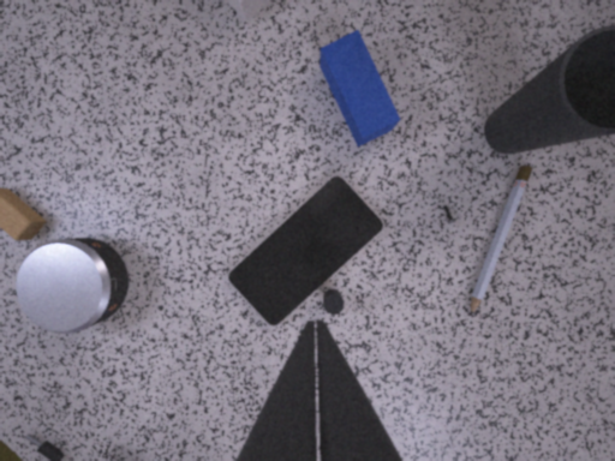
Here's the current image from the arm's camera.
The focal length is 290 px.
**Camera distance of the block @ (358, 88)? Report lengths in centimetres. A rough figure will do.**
25

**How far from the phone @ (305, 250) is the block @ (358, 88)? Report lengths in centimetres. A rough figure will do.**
15

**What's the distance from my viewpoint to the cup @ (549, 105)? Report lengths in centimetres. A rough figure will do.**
19

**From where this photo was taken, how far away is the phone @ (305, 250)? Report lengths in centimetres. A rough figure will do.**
28

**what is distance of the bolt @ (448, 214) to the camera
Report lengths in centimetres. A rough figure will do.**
28

